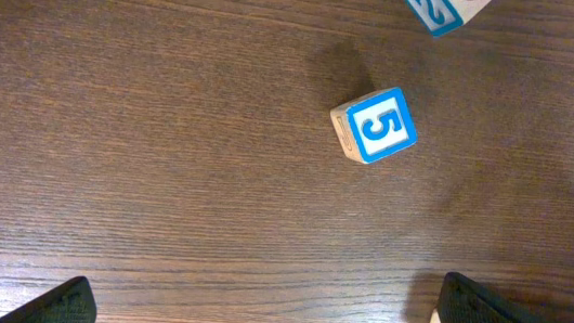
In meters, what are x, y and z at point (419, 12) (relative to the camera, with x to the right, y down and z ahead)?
(0.073, -0.082, 0.200)

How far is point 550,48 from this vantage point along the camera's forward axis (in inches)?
8.56

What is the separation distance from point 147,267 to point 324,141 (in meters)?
0.127

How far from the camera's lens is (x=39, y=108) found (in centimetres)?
18.3

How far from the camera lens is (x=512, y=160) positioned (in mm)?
223

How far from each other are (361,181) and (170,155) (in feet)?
0.367

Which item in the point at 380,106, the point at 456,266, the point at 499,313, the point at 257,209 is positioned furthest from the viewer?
the point at 456,266

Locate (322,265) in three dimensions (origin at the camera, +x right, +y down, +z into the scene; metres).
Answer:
(0.021, 0.063, 0.214)

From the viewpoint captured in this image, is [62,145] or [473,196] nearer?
[62,145]

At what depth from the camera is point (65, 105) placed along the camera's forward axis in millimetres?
185

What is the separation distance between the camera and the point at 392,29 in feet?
0.669

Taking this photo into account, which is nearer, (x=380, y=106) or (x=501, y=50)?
(x=380, y=106)

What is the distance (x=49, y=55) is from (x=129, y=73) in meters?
0.042

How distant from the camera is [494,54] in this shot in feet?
0.700

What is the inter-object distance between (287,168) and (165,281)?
98 mm

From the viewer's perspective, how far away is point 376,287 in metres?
0.221

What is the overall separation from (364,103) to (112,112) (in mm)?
134

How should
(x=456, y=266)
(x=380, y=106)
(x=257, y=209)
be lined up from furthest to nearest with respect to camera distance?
(x=456, y=266) > (x=257, y=209) > (x=380, y=106)

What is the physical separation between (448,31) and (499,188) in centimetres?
10.0

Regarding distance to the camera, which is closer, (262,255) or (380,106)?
(380,106)

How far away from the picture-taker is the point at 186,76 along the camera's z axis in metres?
0.192

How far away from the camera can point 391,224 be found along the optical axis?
0.712 feet

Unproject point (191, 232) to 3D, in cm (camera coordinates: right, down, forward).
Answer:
(-5.6, 4.1, 20.2)
